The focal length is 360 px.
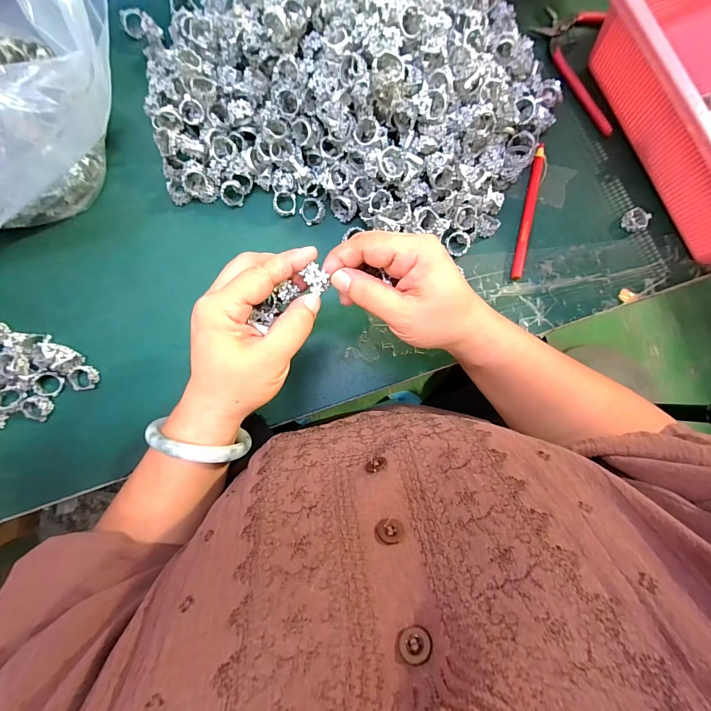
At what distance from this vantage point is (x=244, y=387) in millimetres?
217

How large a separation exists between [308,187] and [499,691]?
35.9 centimetres

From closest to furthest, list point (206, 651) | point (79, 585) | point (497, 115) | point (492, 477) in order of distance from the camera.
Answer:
1. point (206, 651)
2. point (492, 477)
3. point (79, 585)
4. point (497, 115)

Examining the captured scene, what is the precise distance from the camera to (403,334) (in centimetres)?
23.6

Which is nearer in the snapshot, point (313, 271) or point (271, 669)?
point (271, 669)

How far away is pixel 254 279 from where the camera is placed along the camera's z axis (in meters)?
0.217

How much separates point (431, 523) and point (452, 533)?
11mm

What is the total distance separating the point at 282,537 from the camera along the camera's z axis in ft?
0.568

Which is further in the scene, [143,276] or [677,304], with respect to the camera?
[677,304]

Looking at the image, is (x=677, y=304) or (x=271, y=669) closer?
(x=271, y=669)

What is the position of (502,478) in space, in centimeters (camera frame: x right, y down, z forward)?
(7.5, 6.3, 18.4)

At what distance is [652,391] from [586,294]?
3.155 ft

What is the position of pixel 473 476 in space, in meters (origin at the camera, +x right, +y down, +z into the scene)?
(0.062, 0.063, 0.188)

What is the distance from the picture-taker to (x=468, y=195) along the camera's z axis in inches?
12.77

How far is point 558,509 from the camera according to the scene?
0.549 feet

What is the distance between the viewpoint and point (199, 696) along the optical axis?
131 millimetres

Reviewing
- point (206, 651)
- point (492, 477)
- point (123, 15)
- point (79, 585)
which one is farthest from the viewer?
point (123, 15)

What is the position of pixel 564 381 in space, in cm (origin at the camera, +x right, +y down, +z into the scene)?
(15.3, 1.9, 26.2)

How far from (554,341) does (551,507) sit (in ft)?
3.548

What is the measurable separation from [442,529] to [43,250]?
412mm

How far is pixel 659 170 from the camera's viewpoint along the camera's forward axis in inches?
13.32

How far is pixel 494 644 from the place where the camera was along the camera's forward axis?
12.6 cm

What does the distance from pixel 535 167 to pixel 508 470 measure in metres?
0.314
